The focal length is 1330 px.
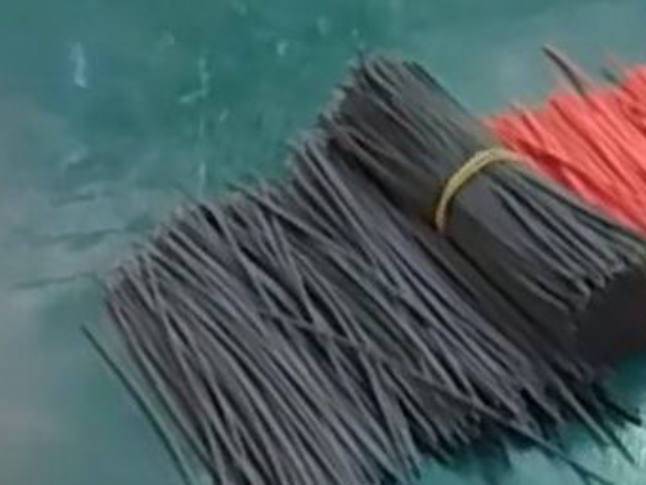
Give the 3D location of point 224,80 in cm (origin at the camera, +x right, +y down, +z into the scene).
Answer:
(-3.5, -5.7, 46.9)

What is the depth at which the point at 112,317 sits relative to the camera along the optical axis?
384mm

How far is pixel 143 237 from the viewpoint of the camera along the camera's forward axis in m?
0.405

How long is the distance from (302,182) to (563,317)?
0.104 meters

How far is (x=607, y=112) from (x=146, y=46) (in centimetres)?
17.9

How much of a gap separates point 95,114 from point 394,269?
0.147 meters

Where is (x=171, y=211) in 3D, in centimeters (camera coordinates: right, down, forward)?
(-4.7, -1.0, 41.3)

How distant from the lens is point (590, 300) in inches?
13.13

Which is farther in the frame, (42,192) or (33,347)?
(42,192)

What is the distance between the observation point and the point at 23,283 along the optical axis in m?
0.399

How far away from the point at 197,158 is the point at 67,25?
112 millimetres

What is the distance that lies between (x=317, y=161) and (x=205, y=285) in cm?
5.5

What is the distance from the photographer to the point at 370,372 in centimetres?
34.7

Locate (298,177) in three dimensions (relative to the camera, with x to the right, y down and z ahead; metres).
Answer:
(-0.008, -0.020, 0.408)

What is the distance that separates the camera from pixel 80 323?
0.385 meters

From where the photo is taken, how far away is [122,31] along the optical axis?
511 mm

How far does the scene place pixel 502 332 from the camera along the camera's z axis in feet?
1.140

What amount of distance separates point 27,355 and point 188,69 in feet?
0.458

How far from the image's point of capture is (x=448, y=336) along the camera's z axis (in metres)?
0.350
